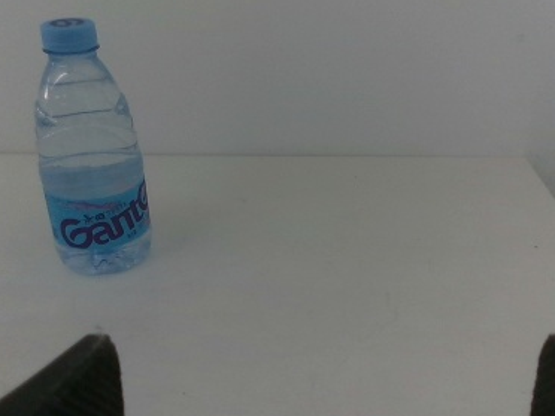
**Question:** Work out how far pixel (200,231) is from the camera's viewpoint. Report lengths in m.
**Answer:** about 0.52 m

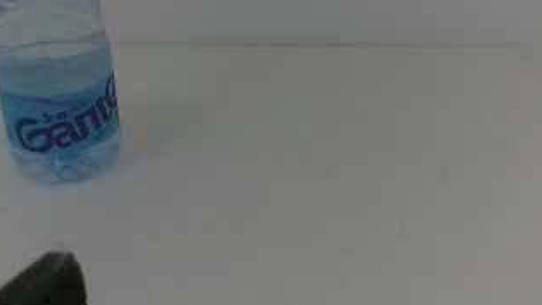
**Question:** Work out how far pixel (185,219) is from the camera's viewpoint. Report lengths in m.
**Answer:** about 0.43 m

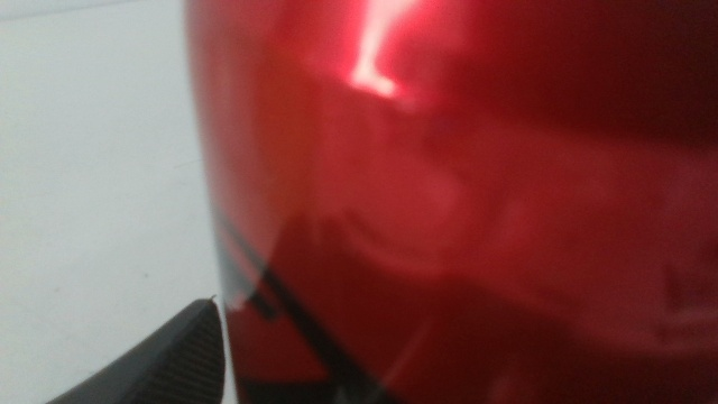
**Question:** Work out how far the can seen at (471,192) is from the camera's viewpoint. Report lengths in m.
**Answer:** about 0.25 m

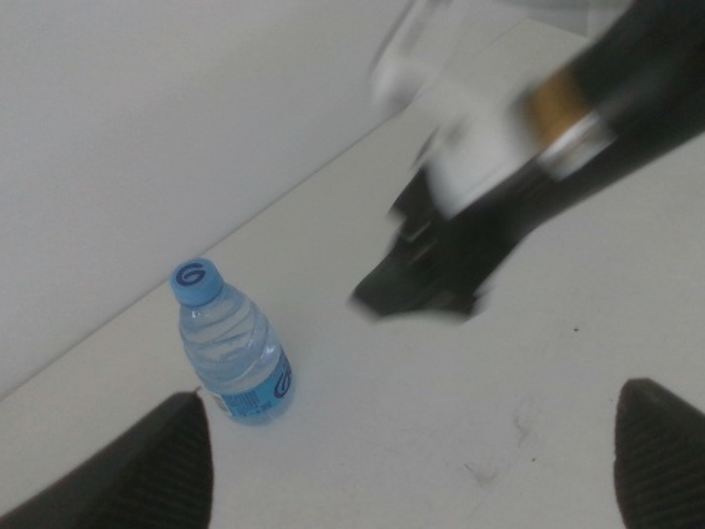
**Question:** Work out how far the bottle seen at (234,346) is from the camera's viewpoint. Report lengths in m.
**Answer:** about 0.48 m

